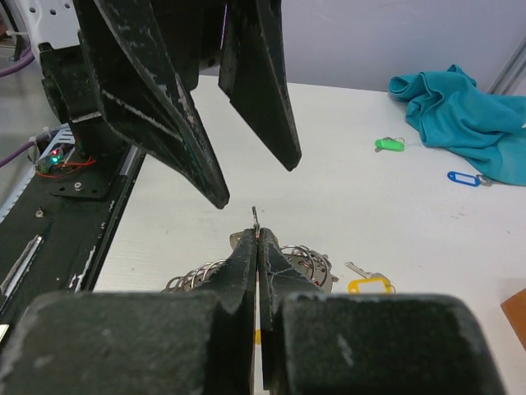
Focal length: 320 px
the yellow-tagged key at (376, 284) offset from gripper (L/R)	Right: 0.13 m
the green-tagged key at (382, 143) fingertip range	0.45 m
the yellow-tagged key at (376, 284) approach depth from the fingertips	0.07 m
